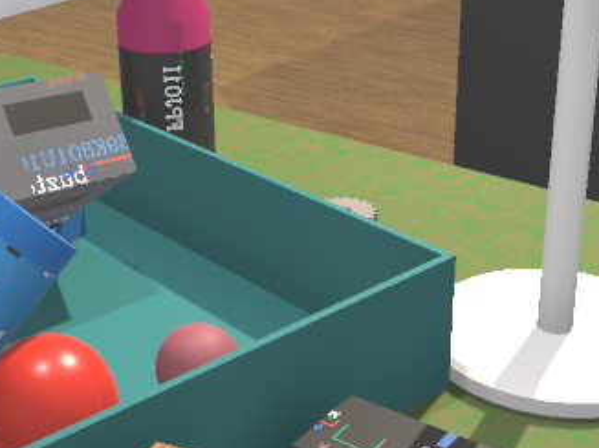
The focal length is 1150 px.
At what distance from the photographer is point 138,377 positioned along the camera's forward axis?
1.958 feet

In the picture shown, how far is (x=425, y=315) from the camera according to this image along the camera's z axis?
56.0 cm

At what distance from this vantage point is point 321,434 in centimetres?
48.8

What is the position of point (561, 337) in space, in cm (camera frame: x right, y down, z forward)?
(13.7, 5.9, 61.0)

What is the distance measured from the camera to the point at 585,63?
55.0cm

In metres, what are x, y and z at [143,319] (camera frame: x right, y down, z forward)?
(-0.088, 0.054, 0.652)

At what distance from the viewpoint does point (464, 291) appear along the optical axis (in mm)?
656

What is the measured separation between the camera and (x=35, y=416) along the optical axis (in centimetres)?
48.5

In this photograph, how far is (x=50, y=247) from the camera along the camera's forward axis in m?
0.500

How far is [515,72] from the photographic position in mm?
1529
